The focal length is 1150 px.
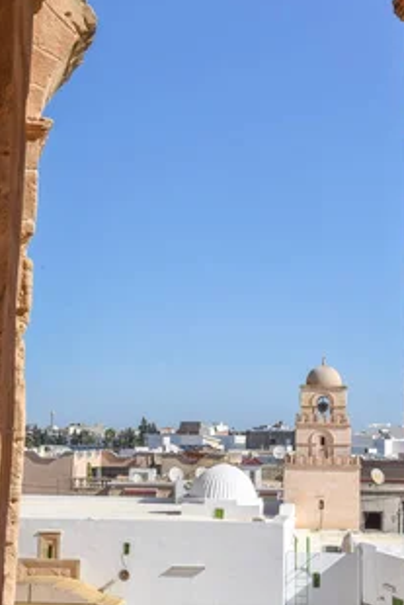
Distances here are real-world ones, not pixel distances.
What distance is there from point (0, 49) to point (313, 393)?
40347 millimetres

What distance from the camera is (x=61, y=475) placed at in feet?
153

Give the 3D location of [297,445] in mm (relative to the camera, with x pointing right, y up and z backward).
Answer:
(3386, -5052, -40945)

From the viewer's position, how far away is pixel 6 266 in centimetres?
450

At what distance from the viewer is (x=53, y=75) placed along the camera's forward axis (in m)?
7.44

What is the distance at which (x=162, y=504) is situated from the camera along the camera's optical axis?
3026cm

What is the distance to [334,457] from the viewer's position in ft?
131

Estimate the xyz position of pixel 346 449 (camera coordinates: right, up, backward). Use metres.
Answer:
(5.07, -5.15, -40.58)

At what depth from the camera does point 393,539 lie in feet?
99.2

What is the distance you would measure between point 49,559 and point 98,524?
1.94m

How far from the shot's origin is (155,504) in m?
30.3

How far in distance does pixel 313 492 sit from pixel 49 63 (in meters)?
31.5

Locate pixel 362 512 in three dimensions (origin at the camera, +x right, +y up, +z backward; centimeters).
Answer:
(554, -723, -4009)

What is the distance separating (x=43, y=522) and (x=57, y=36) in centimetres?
1817

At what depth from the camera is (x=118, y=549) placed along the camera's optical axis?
80.4ft

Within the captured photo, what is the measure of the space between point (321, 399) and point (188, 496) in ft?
42.4

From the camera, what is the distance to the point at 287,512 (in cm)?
3099
